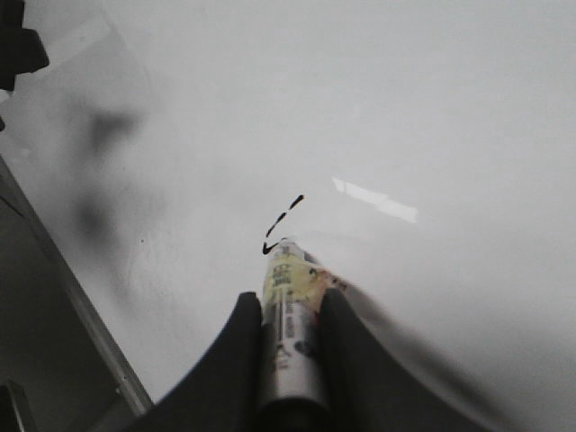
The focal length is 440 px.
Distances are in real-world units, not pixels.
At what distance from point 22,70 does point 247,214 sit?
15.4 cm

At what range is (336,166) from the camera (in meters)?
0.19

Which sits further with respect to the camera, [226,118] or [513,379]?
[226,118]

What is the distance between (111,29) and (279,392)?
39.4 cm

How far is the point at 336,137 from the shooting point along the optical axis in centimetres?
18.8

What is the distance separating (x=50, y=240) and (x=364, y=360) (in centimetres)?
48.1

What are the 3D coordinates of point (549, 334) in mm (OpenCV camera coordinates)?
(74, 37, 128)

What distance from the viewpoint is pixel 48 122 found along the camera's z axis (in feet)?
1.69

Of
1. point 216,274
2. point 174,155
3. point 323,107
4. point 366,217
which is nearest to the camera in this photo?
point 366,217

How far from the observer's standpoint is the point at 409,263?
6.32 inches

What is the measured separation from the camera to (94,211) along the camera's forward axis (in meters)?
0.40

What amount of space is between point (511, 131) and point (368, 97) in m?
0.06

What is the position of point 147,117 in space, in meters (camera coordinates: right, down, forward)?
(-0.107, -0.066, 0.328)

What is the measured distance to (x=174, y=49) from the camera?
30.1 centimetres

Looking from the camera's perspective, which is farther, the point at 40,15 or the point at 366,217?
the point at 40,15

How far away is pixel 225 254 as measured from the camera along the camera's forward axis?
243mm

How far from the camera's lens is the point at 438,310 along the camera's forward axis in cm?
15.2

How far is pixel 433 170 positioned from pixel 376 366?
0.306 feet

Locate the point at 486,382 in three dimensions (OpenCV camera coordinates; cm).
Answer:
(6.1, 5.5, 14.0)

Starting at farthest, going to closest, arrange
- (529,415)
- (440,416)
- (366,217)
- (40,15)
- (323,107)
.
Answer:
(40,15) > (323,107) > (366,217) > (529,415) > (440,416)

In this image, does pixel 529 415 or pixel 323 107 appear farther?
pixel 323 107

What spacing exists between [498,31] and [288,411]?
13.1 centimetres

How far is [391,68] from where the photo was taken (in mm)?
170
